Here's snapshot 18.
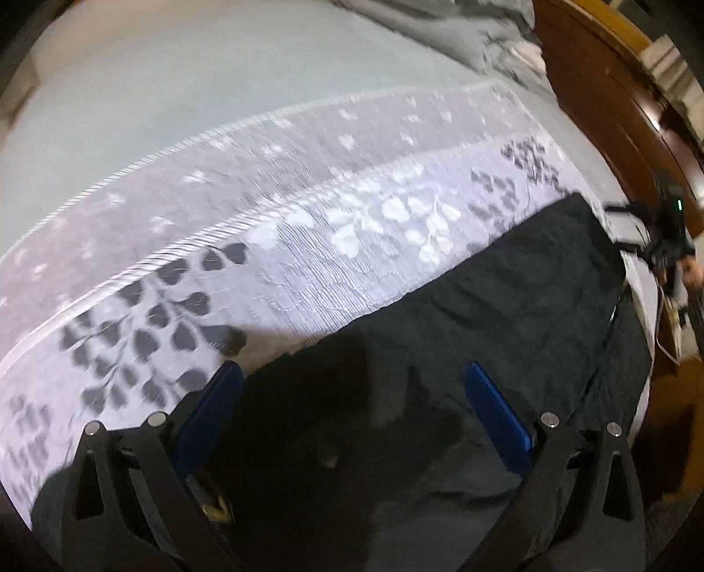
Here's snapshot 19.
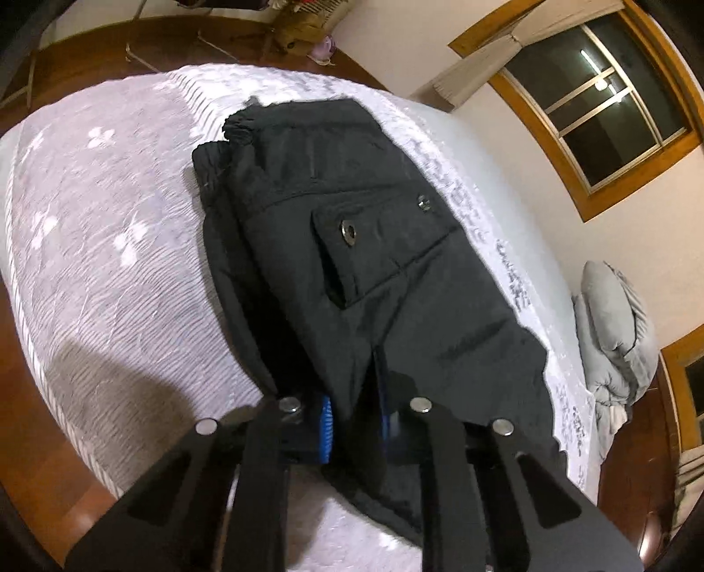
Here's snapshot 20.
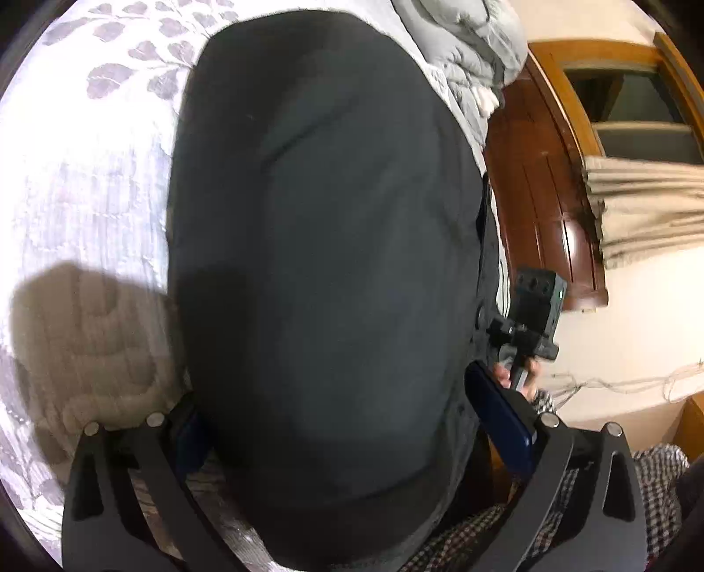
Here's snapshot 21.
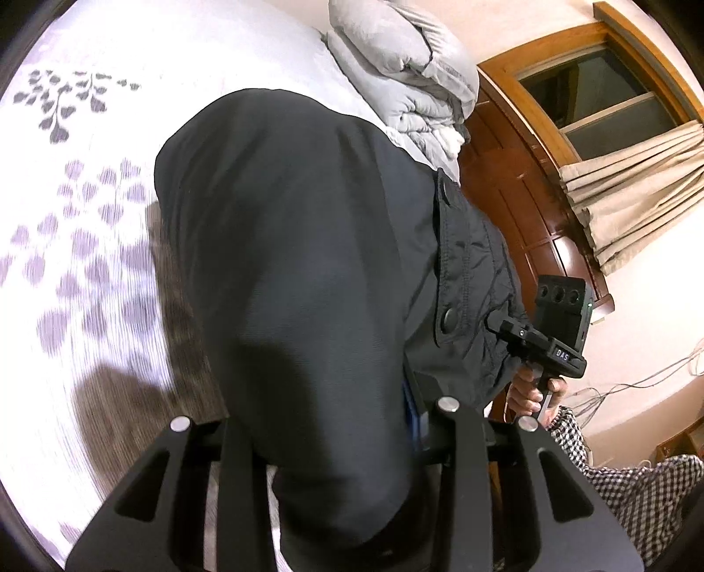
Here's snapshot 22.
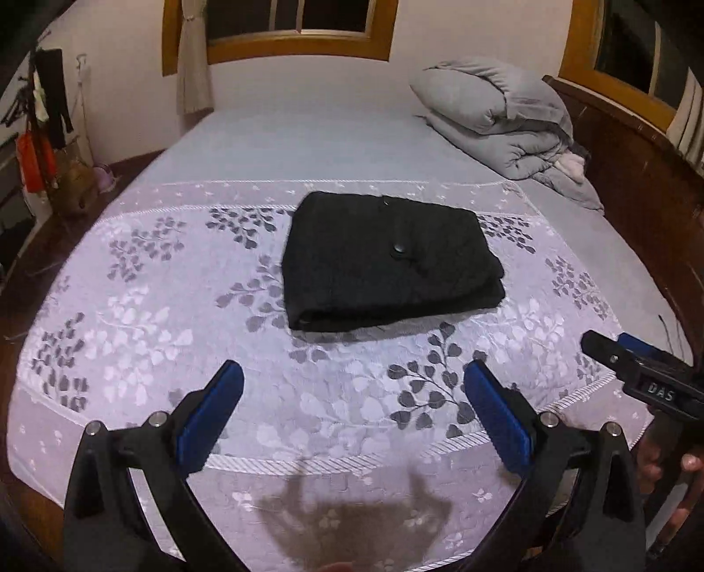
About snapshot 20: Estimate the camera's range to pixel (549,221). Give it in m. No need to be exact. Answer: Pixel (549,221) sits about 1.07 m away.
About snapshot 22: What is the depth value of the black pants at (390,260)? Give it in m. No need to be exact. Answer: 0.36 m or so.
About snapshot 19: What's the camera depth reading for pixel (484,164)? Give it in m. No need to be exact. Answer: About 0.92 m.
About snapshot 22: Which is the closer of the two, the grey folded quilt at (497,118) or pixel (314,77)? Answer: The closer one is the grey folded quilt at (497,118).
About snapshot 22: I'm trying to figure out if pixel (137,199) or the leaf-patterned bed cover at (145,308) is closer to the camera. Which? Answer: I'd say the leaf-patterned bed cover at (145,308).
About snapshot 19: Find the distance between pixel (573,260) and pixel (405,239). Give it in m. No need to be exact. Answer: Roughly 2.25 m.
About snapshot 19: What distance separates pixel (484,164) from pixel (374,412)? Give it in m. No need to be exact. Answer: Estimated: 1.12 m.
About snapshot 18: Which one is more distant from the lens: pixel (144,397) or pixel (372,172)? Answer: The farther one is pixel (372,172).
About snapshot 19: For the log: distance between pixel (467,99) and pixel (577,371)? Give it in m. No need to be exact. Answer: Looks like 1.88 m.
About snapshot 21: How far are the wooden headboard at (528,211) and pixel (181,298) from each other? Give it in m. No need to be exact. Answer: I get 1.45 m.
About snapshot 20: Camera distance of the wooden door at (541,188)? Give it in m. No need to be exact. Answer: The camera is 1.07 m from the wooden door at (541,188).
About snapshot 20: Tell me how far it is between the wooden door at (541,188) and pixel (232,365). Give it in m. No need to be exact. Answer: roughly 1.51 m
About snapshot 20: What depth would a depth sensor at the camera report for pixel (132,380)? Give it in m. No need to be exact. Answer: Looks like 0.07 m.
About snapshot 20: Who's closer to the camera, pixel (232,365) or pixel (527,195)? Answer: Pixel (232,365) sits closer.
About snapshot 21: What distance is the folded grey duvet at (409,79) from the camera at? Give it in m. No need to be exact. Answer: Depth: 0.75 m.
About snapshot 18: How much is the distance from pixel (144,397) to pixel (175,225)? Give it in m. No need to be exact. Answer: I get 0.15 m.
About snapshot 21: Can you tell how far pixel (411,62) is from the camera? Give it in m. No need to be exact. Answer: The depth is 0.65 m.
